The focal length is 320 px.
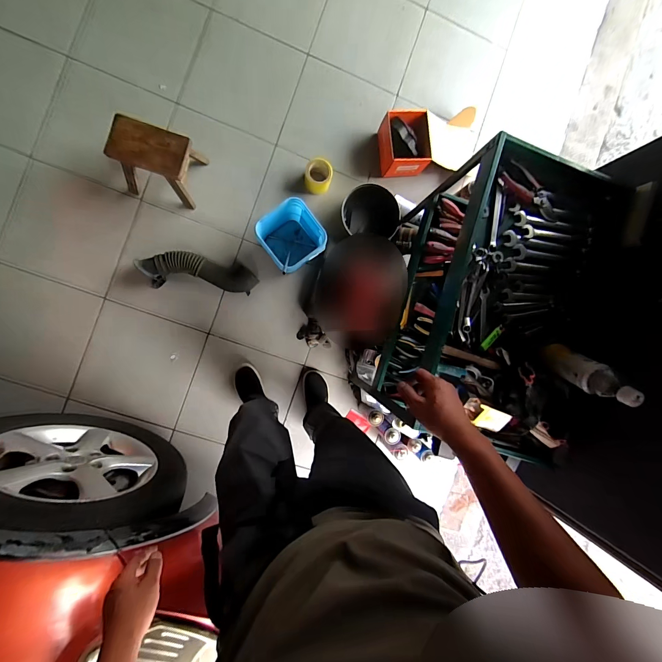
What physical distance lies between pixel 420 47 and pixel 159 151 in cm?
112.3

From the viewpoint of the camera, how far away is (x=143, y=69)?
1190 mm

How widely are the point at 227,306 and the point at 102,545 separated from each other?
832 mm

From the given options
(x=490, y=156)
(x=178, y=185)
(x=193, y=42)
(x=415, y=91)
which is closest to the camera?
(x=490, y=156)

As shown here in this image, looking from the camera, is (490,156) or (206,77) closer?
(490,156)

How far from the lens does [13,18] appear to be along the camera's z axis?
1.091 meters

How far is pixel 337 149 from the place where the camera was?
4.466 ft

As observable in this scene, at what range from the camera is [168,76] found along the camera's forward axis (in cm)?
120.9

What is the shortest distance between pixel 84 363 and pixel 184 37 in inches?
50.26

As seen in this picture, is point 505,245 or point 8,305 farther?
point 8,305

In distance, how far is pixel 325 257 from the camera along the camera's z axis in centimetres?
125.5

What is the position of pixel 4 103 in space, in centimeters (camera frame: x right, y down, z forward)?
(-111.0, -77.5, 110.3)

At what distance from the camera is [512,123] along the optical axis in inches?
55.09

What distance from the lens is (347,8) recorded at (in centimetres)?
122.9

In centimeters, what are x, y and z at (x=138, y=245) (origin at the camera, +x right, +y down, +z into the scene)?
(-70.3, -31.0, 118.0)

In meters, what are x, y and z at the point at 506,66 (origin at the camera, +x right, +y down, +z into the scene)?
(0.756, -1.140, 1.395)

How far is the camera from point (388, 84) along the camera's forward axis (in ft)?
4.329

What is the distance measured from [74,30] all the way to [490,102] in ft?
5.251

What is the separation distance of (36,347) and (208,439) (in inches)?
28.29

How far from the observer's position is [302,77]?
4.232 ft

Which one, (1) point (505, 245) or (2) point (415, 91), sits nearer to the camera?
(1) point (505, 245)

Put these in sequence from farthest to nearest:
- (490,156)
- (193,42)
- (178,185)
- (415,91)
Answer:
1. (415,91)
2. (193,42)
3. (178,185)
4. (490,156)

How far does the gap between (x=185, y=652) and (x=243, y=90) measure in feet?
5.612
